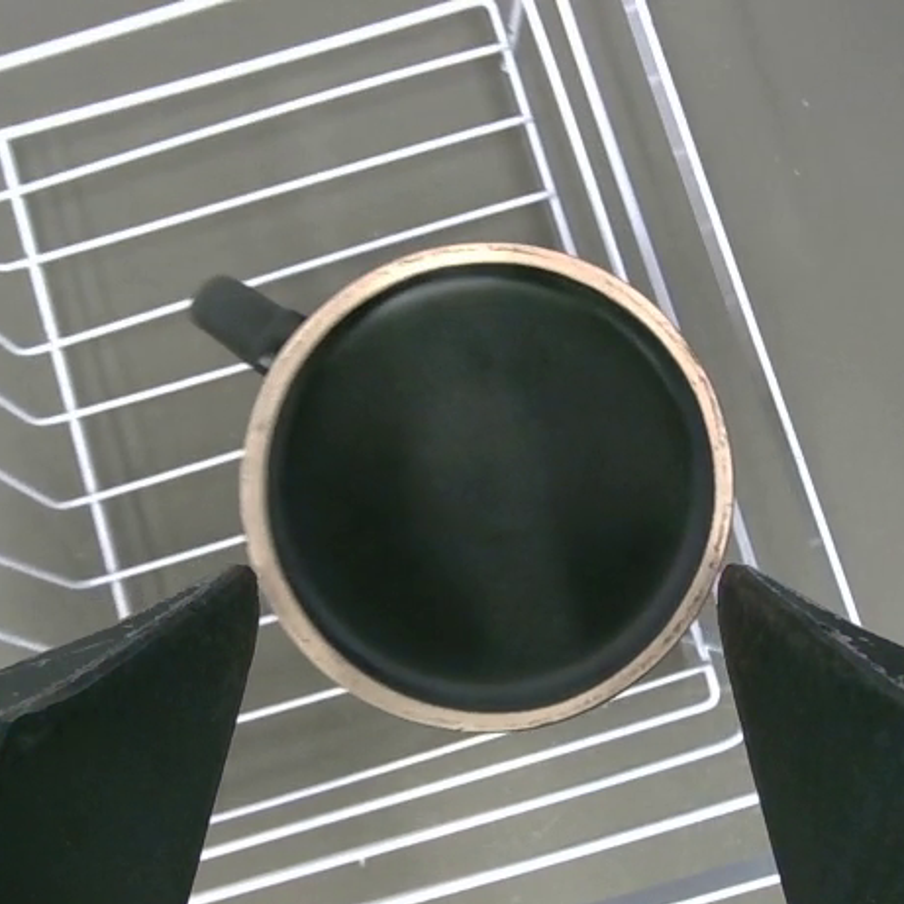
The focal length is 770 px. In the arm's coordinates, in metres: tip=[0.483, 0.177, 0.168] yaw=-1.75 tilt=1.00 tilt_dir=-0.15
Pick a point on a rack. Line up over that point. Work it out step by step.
Rack: pixel (55, 393)
Going straight down, the gripper lands at: (489, 581)
Error right in the image ≈ -0.176 m
Error up in the image ≈ 0.071 m
Image right, in the arm's axes = (cos(yaw), sin(yaw)) = (cos(-1.75), sin(-1.75)) = (-0.178, -0.984)
Image up, in the arm's axes = (-sin(yaw), cos(yaw)) = (0.984, -0.178)
Move = error right * image right + error up * image up = -0.176 * (-0.178, -0.984) + 0.071 * (0.984, -0.178) = (0.101, 0.161) m
Goal = tip + move = (0.483, 0.177) + (0.101, 0.161) = (0.584, 0.338) m
Length of the move = sqrt(0.101^2 + 0.161^2) = 0.190 m
Already lined up (within 0.02 m)? 0.190 >= 0.02, so no
